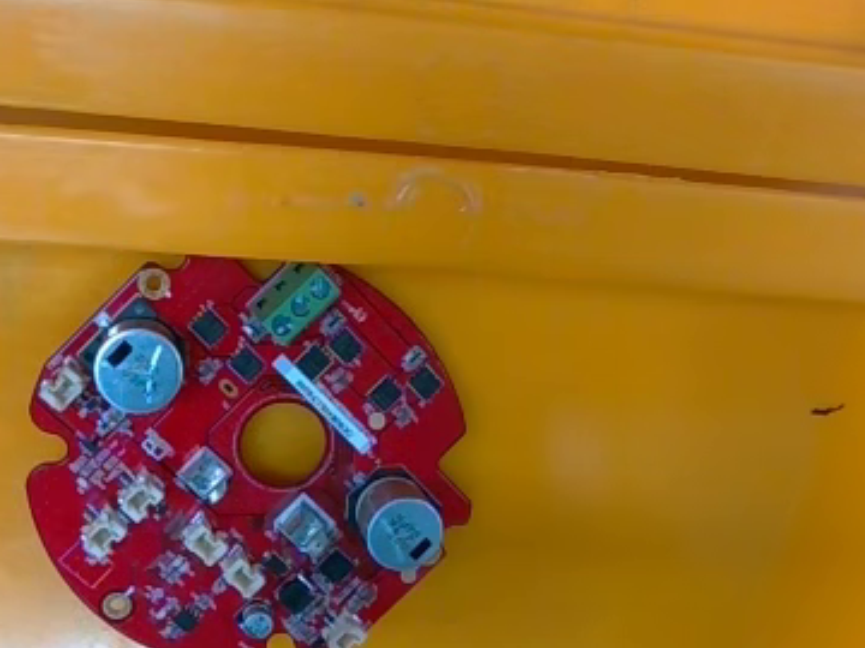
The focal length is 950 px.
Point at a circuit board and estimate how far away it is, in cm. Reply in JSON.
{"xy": [154, 505], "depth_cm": 19.7}
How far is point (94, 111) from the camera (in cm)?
11.9
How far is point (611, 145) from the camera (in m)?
0.125
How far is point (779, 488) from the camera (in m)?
0.226
